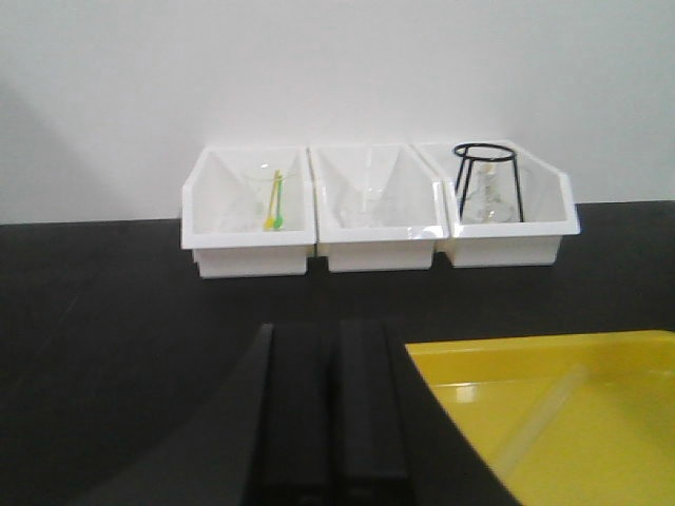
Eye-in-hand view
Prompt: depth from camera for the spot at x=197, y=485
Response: About 6.4 centimeters.

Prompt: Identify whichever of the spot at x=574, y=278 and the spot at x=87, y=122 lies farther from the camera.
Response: I'd go with the spot at x=87, y=122.

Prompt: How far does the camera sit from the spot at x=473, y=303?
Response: I'd estimate 57.8 centimeters.

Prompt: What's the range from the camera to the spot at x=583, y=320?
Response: 54.6 centimeters.

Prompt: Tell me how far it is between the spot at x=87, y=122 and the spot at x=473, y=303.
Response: Straight line: 57.8 centimeters.

